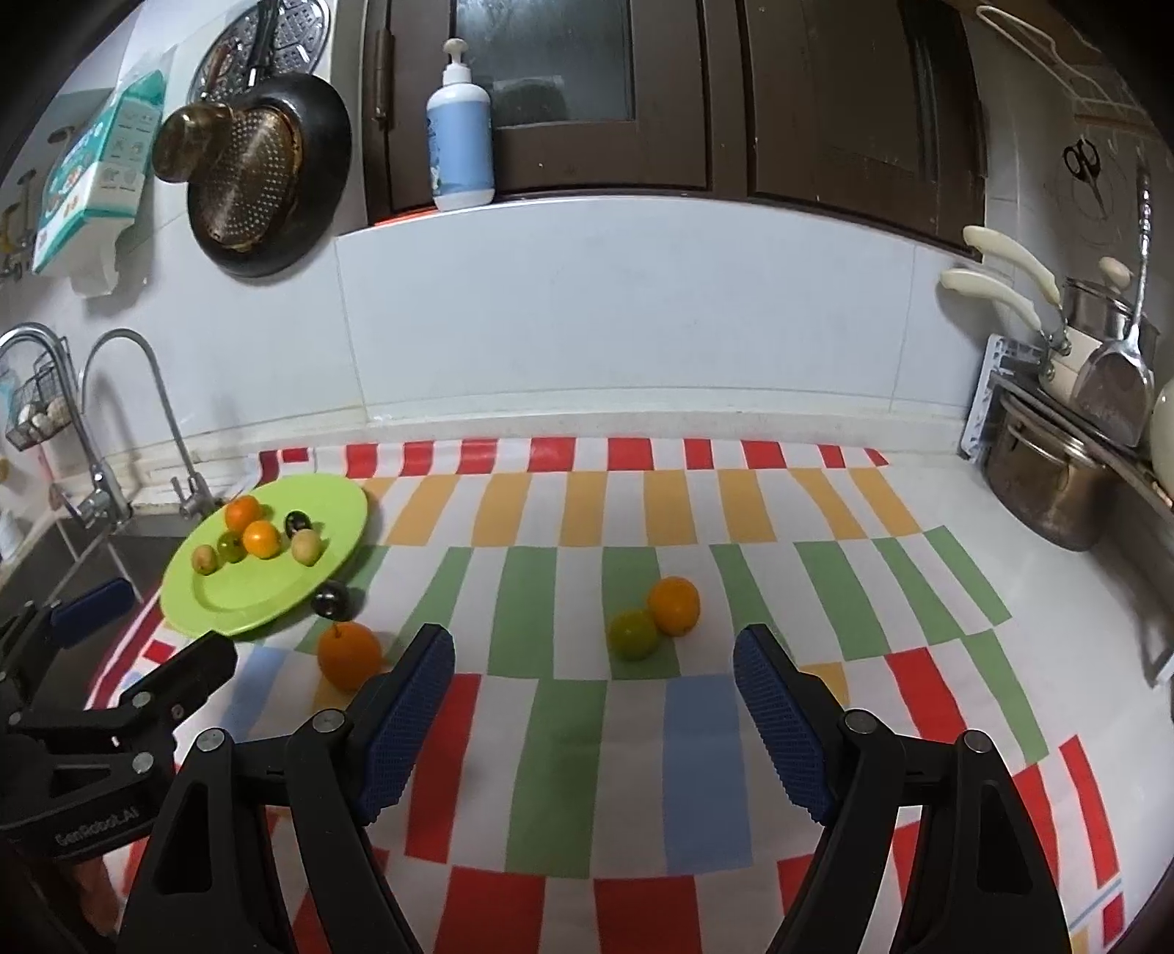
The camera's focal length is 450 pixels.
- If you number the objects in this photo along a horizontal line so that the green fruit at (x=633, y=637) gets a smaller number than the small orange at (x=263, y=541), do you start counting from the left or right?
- right
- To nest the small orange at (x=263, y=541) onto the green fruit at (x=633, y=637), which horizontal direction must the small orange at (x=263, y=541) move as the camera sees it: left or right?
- right
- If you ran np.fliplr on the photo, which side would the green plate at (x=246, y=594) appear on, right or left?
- right
